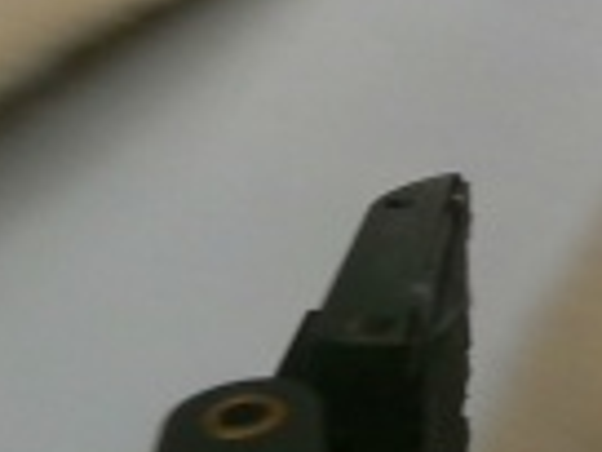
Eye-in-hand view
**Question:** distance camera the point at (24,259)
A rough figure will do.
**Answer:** That's 20 cm.

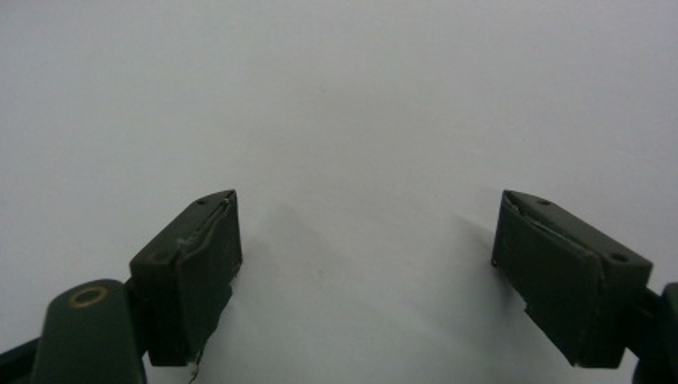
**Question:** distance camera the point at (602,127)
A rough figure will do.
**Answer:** That's 13 cm.

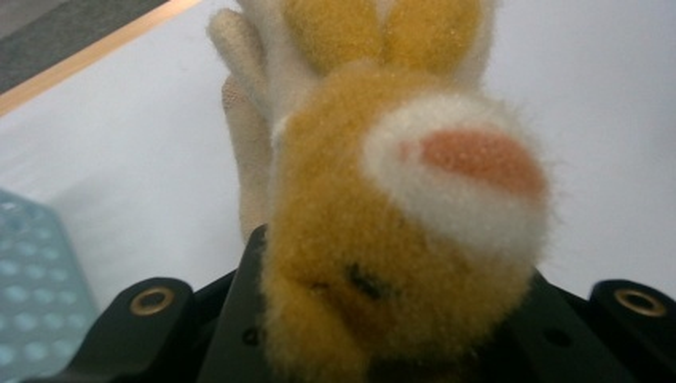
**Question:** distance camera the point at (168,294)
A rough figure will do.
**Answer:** That's 7 cm.

